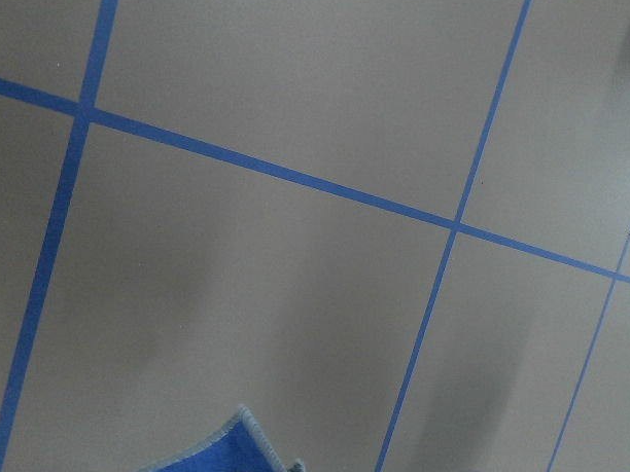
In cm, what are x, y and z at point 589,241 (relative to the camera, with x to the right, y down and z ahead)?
(40.6, 0.8, 70.3)

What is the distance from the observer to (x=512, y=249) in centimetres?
61.1

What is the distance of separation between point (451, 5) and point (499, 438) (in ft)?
1.909

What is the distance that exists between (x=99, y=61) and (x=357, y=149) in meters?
0.229

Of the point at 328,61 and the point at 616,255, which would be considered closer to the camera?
the point at 328,61

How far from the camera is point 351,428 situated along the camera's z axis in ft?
1.737

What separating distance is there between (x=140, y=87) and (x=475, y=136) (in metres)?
0.356

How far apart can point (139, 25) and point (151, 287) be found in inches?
7.65

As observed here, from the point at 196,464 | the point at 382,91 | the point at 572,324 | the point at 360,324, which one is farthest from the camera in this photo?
the point at 572,324

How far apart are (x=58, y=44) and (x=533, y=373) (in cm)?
70.6

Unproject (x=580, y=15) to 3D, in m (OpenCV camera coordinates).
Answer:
(0.326, -0.271, 0.582)

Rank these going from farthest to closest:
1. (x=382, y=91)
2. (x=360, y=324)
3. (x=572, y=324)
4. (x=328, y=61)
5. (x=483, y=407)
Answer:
(x=572, y=324), (x=483, y=407), (x=360, y=324), (x=382, y=91), (x=328, y=61)

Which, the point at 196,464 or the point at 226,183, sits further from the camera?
the point at 226,183

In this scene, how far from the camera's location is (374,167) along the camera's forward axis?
1.539 feet

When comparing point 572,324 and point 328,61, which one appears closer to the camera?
point 328,61

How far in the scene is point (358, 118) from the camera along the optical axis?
448mm

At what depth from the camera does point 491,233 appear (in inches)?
22.95

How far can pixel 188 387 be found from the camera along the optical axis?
416 mm

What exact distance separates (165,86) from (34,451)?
0.292m

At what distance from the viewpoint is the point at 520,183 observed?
59.0 cm

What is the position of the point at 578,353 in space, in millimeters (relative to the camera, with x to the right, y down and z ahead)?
(420, 187, 758)

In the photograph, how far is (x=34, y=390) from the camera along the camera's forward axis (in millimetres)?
353

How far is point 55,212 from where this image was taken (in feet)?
1.101
